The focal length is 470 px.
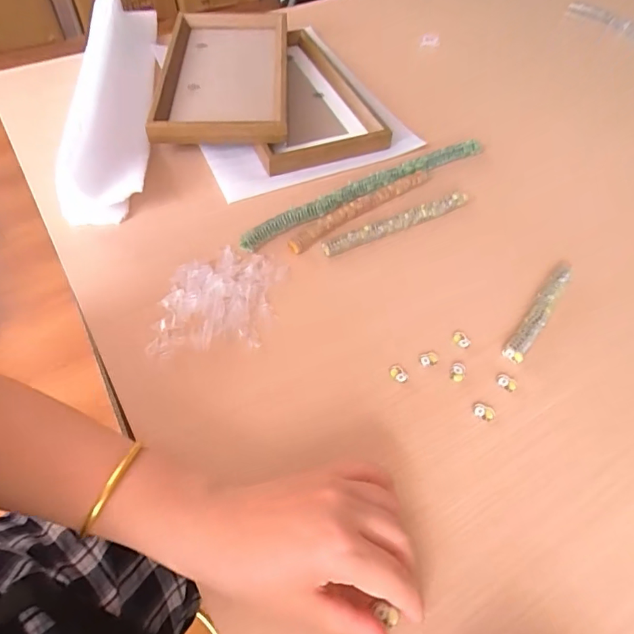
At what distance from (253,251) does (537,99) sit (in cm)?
67.7

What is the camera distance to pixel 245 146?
0.507 meters

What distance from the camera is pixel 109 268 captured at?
16.88 inches

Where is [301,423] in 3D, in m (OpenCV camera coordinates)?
(-0.011, 0.078, 0.344)

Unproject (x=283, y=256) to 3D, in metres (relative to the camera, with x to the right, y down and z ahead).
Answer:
(-0.032, -0.057, 0.441)

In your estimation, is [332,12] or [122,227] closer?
[122,227]

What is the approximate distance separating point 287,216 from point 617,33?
2.181 ft

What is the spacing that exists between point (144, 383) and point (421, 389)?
0.703 feet

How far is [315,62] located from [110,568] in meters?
0.626

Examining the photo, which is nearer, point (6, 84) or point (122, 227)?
point (122, 227)

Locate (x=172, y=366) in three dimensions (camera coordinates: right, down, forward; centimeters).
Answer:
(-11.4, 3.9, 37.1)

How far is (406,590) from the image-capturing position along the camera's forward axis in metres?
0.250

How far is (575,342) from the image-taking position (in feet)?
1.335

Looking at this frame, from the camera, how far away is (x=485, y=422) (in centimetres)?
35.5

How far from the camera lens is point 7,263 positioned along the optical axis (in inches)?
52.36

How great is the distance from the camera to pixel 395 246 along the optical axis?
455 millimetres

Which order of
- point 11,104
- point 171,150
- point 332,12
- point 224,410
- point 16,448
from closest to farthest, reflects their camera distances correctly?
point 16,448 → point 224,410 → point 171,150 → point 11,104 → point 332,12

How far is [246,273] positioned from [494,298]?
0.739ft

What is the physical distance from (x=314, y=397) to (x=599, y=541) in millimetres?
216

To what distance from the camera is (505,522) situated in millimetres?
318

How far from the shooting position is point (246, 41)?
62.7cm

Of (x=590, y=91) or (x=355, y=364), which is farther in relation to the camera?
(x=590, y=91)

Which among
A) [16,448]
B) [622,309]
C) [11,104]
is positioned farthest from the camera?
[11,104]
